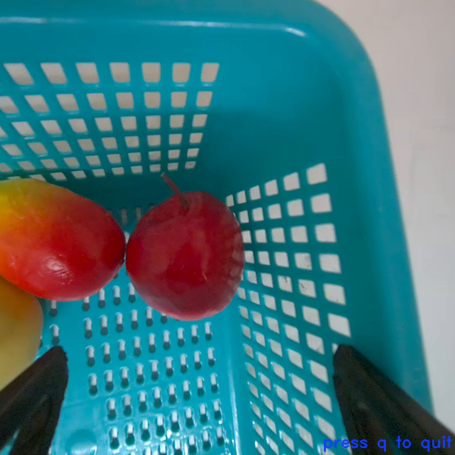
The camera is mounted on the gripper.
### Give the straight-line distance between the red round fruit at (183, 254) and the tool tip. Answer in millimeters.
Around 42 millimetres to the red round fruit at (183, 254).

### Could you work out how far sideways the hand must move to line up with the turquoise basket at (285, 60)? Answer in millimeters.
I'd say 29 millimetres right.

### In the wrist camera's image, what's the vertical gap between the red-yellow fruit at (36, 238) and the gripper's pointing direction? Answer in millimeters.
Jog 23 millimetres up.

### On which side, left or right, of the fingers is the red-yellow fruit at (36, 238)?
Left, judging by the image.

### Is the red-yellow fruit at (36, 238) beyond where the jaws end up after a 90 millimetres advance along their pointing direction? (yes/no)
no

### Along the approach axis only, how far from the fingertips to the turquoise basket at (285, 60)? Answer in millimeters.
36 millimetres more.

